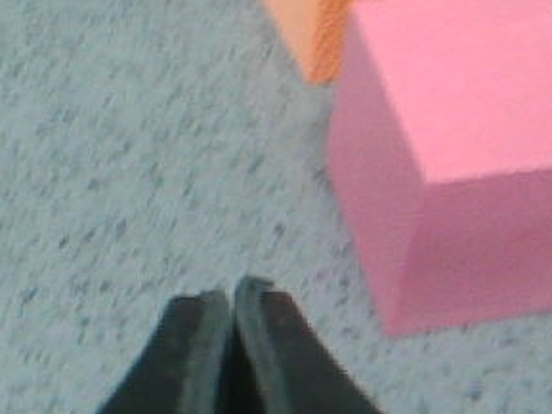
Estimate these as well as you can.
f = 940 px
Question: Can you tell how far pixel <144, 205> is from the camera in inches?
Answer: Approximately 10.3 in.

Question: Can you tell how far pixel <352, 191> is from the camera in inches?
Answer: Approximately 9.8 in.

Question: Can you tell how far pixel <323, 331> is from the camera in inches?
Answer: Approximately 9.4 in.

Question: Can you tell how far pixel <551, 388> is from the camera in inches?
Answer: Approximately 9.2 in.

